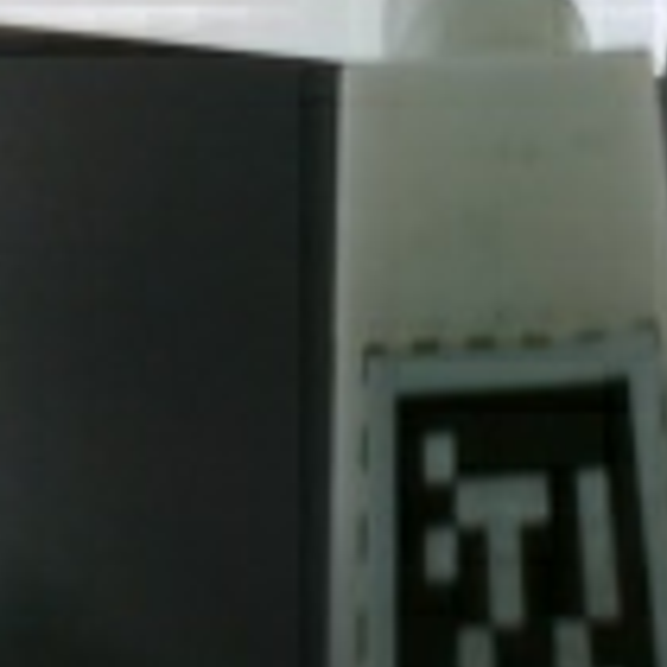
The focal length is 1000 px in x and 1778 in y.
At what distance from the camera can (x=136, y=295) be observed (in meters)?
0.274

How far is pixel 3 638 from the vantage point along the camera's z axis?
1.167ft

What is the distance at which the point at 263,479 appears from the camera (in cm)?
31.0

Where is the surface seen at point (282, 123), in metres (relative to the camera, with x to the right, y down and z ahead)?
(-0.012, -0.028, 0.244)

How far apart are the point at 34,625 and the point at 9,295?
97 mm

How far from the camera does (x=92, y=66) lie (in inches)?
9.39

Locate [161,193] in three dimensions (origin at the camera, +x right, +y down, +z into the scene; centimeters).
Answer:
(-4.2, -2.0, 25.6)

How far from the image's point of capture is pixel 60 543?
1.078 ft

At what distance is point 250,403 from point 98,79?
75mm

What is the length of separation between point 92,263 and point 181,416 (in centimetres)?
4.1

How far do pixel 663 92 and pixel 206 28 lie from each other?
11.0 cm

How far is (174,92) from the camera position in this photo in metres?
0.241

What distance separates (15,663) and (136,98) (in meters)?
0.165

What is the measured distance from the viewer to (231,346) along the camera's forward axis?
0.283 meters

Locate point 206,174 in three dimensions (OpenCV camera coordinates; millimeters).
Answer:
(-31, -22, 253)

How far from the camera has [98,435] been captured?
0.302 m

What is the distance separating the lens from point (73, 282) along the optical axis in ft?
0.895
